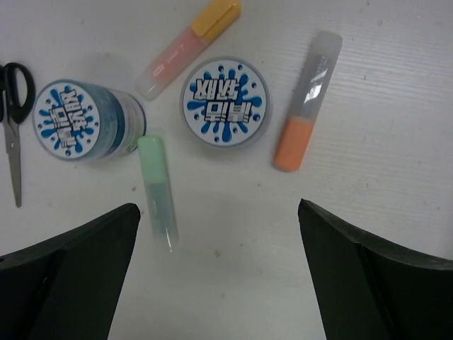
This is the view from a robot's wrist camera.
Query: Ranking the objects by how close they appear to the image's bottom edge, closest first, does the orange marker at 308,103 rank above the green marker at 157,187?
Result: no
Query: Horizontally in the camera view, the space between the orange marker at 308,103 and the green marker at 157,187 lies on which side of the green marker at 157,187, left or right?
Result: right
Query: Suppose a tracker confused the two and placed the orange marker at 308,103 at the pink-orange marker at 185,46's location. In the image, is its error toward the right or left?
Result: left
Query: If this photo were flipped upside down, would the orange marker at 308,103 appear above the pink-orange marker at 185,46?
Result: yes
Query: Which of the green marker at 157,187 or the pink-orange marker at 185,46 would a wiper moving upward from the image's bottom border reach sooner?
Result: the green marker
